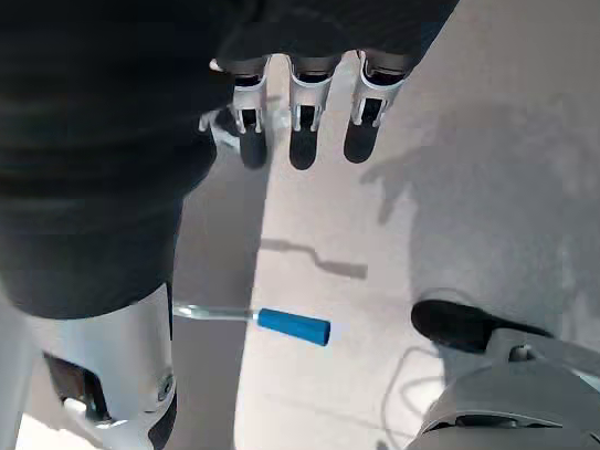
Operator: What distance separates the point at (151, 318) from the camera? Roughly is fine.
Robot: 0.10 m
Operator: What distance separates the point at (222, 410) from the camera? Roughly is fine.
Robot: 0.63 m
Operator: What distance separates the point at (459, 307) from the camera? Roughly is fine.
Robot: 0.59 m
